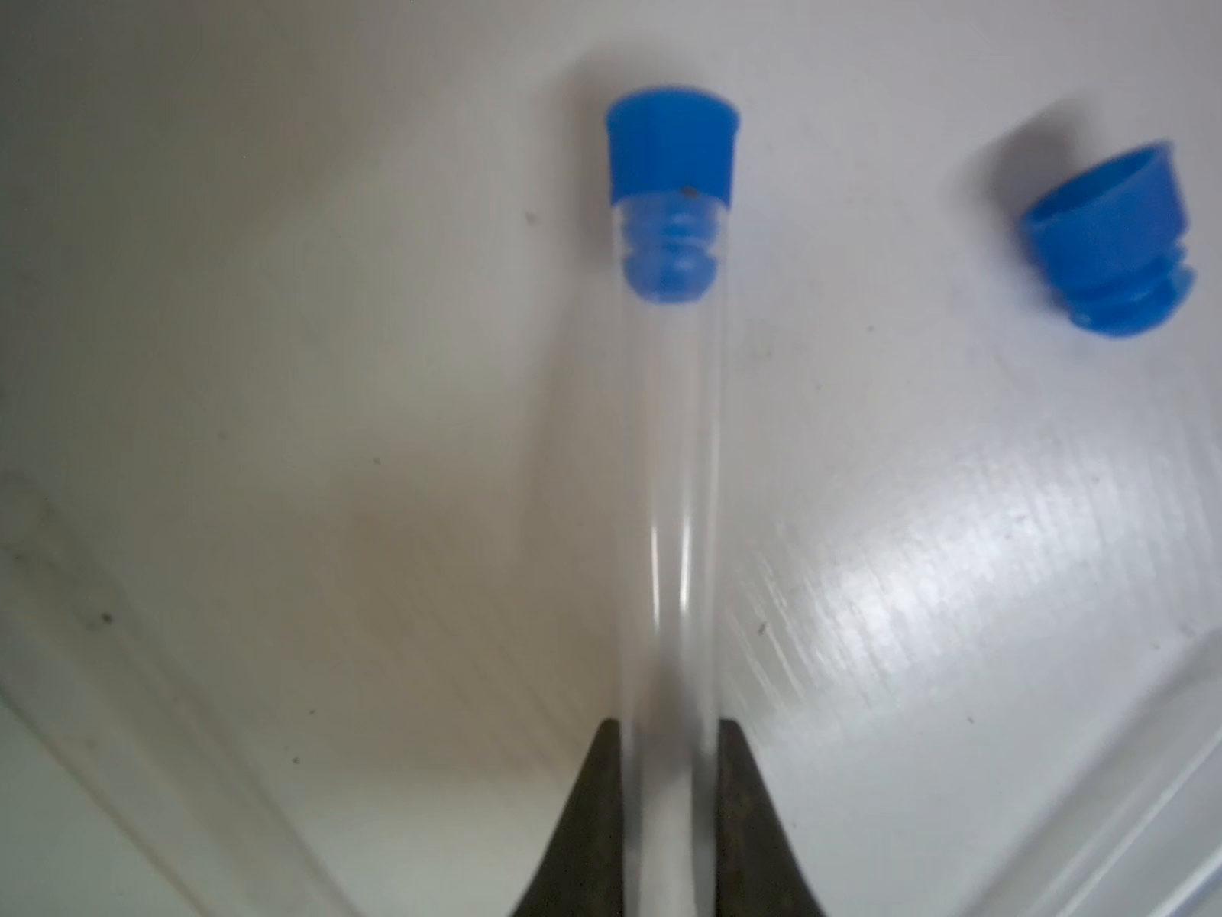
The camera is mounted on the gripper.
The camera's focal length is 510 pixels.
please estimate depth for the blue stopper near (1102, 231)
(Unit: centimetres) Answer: roughly 6.5 centimetres
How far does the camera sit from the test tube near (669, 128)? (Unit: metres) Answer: roughly 0.066 metres
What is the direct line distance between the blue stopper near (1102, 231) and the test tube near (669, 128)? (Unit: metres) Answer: roughly 0.056 metres
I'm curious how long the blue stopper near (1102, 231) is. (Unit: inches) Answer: roughly 0.8 inches
